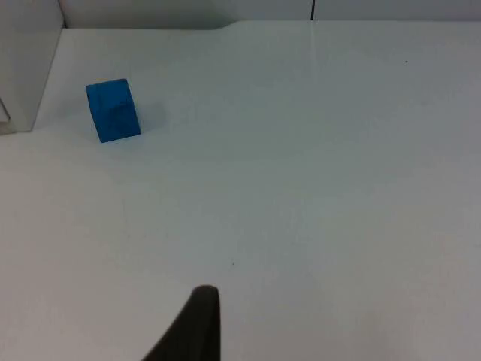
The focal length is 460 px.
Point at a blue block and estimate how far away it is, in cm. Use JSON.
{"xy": [113, 110], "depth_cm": 52.2}
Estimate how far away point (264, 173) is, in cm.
51.7
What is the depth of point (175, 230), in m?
0.469
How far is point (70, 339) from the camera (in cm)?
39.8
